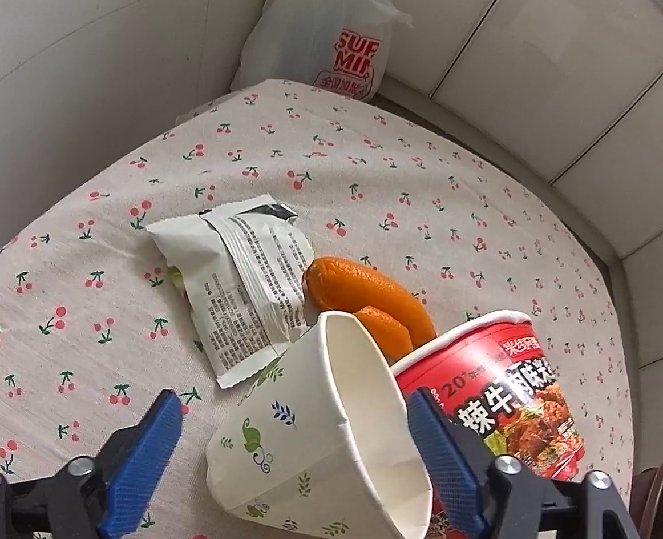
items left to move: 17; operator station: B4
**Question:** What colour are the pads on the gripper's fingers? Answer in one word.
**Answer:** Blue

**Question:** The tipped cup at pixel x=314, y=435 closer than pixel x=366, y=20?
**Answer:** yes

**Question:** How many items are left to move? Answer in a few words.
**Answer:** 17 items

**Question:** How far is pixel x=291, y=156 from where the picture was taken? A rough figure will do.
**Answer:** 241 mm

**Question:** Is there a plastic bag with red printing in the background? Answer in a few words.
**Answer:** Yes, there is.

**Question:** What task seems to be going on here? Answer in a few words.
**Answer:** Picking up a paper cup

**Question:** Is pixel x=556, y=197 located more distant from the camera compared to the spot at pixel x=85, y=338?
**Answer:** yes

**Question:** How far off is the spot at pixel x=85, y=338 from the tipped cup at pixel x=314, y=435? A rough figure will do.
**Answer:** 128 mm

